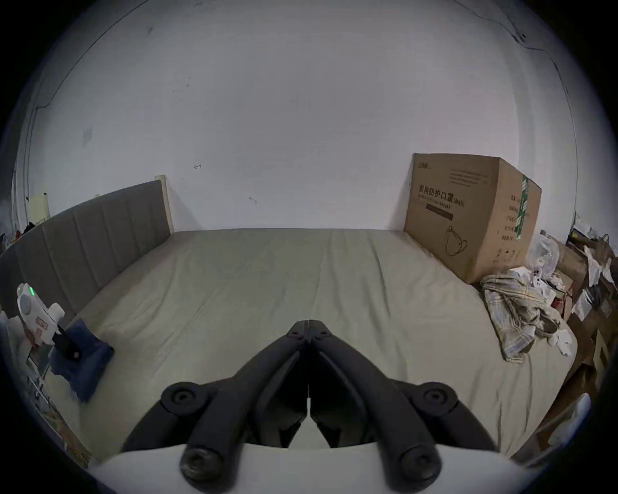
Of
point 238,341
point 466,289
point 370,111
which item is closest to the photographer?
point 238,341

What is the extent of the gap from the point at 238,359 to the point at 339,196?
905mm

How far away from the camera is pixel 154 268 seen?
58.3 centimetres

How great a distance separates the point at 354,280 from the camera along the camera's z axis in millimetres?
572

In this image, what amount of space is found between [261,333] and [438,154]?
1033 millimetres

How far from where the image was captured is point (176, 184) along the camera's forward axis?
0.88 meters

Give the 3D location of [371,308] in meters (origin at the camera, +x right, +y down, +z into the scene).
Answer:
(0.167, 0.163, 0.449)

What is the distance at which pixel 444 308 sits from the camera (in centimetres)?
42.8

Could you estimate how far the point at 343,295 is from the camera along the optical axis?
50.4 cm

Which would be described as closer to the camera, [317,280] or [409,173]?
[317,280]

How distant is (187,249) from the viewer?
75.1 centimetres

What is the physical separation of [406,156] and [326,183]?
520 millimetres

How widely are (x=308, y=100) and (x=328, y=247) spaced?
2.532 ft

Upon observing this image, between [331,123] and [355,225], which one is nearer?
[331,123]

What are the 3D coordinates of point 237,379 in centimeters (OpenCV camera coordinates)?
(-2.8, 5.1, 5.5)

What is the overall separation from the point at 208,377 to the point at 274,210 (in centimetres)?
87.3

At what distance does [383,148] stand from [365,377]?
3.588ft

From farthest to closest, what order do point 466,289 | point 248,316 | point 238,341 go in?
1. point 466,289
2. point 248,316
3. point 238,341

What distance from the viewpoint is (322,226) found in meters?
1.05

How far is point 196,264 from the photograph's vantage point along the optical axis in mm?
635

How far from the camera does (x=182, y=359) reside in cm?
27.8

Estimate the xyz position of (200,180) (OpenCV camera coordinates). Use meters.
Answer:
(-0.630, -0.388, 0.894)

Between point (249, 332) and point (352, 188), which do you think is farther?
point (352, 188)
